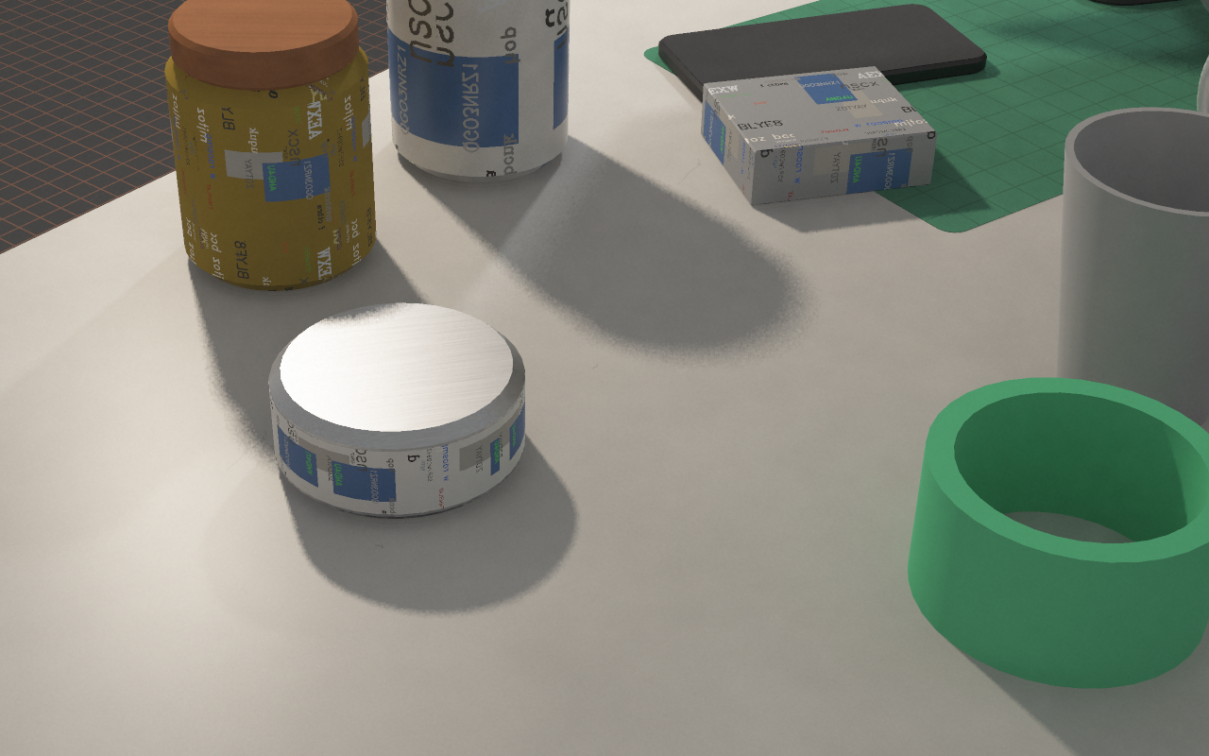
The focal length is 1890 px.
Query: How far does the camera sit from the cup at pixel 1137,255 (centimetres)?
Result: 61.8 centimeters
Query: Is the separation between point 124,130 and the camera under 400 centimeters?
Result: Yes
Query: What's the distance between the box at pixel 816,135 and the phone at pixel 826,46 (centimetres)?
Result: 13.3 centimeters
